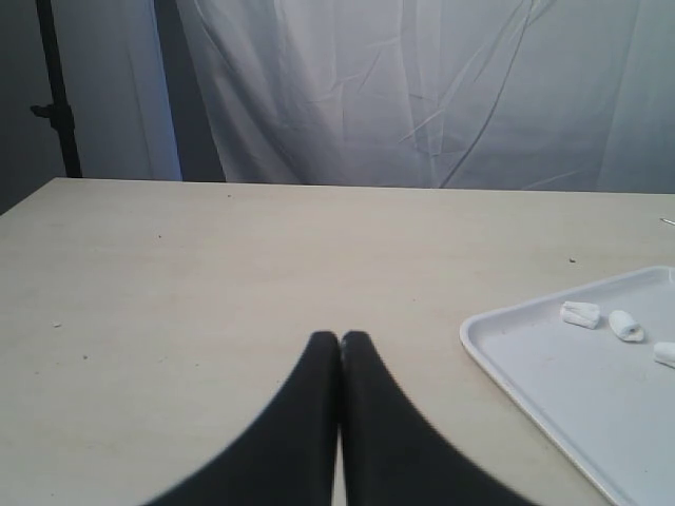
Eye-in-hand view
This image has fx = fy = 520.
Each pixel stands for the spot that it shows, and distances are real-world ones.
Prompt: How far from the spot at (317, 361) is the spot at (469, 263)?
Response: 44.5 cm

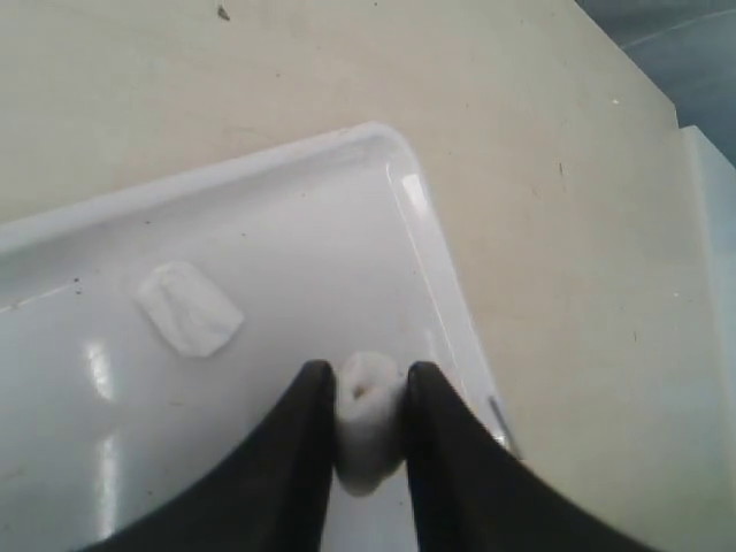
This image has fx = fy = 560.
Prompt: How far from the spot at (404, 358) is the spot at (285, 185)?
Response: 9.5 cm

